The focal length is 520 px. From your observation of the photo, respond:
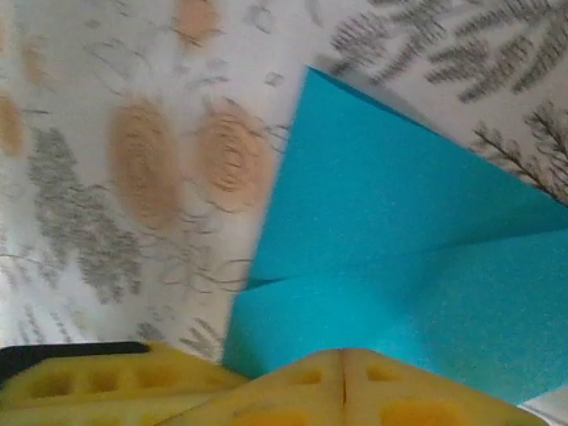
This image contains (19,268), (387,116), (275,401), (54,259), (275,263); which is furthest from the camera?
(19,268)

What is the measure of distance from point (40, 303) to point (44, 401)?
0.449ft

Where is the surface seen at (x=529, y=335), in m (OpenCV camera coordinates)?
(0.042, 0.021, 0.085)

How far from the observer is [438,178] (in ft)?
0.300

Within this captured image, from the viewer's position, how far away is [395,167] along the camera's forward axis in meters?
0.097

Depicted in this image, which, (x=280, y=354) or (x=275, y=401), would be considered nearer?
(x=275, y=401)

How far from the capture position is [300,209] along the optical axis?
117 mm

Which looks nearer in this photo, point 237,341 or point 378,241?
point 378,241

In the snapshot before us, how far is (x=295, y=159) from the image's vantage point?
4.53 inches

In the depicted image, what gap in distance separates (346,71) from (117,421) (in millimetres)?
93

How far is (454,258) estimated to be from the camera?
9.3cm

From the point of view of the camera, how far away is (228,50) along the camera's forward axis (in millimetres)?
125

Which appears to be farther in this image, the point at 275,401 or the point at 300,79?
the point at 300,79

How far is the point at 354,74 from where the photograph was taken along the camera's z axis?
0.330 feet

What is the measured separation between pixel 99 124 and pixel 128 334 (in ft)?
0.250

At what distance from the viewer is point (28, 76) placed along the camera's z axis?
8.17 inches

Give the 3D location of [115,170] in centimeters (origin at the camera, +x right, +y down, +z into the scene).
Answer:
(-5.5, -1.4, 17.6)

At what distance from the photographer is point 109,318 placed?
0.203 m

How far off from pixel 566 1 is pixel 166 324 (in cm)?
14.7

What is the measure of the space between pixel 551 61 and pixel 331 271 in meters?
0.062

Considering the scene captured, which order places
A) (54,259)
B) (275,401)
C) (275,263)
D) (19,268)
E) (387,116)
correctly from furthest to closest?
(19,268)
(54,259)
(275,263)
(387,116)
(275,401)

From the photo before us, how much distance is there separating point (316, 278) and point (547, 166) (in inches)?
2.26

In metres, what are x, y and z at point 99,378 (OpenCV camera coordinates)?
(-0.047, 0.042, 0.140)
